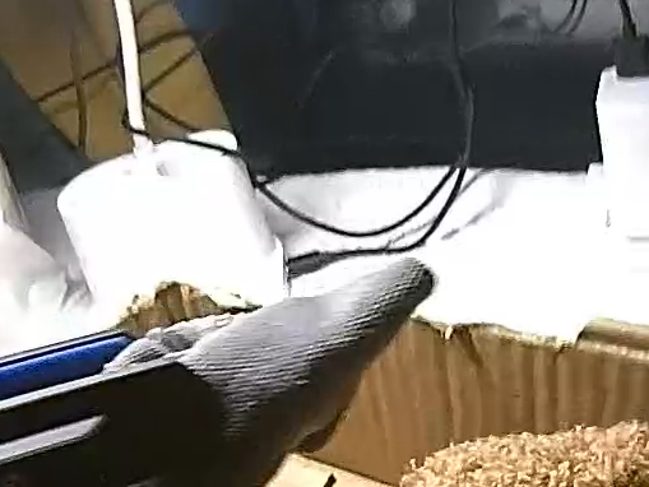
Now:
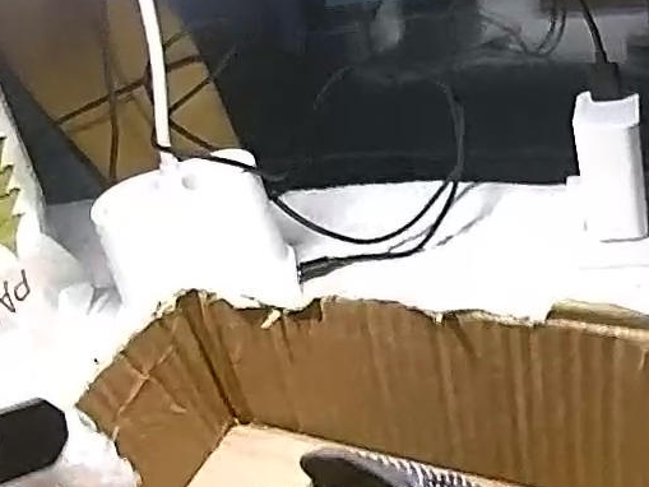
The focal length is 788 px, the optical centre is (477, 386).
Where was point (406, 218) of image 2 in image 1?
[407, 209]
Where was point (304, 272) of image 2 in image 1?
[292, 267]
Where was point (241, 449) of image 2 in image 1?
hidden
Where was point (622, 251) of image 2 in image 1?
out of view
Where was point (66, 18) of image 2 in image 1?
out of view
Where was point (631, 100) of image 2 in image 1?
out of view
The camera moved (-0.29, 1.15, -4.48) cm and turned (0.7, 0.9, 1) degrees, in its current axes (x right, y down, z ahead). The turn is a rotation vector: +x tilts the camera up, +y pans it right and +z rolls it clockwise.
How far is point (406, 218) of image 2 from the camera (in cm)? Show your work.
In image 1: (407, 209)
Lens distortion: small
Corrected for the turn = (407, 209) rotated by (-0.7, -0.9, -1) degrees = (392, 220)
Shift in x = 392 - 406 = -14 px
Pixels from centre = 392 - 477 = -85 px
Depth = (focal length * move right - pixels from centre * move ahead) / shift = (788 * (-0.29) - (-85) * (-4.48)) / (-14) = (-228.52 - 380.8) / (-14) = -609.32 / (-14) = 43.5 cm
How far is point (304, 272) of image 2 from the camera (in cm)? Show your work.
In image 1: (292, 267)
Lens distortion: small
Corrected for the turn = (292, 267) rotated by (-0.7, -0.9, -1) degrees = (277, 280)
Shift in x = 277 - 304 = -27 px
Pixels from centre = 277 - 477 = -200 px
Depth = (focal length * move right - pixels from centre * move ahead) / shift = (788 * (-0.29) - (-200) * (-4.48)) / (-27) = (-228.52 - 896) / (-27) = -1124.52 / (-27) = 41.6 cm
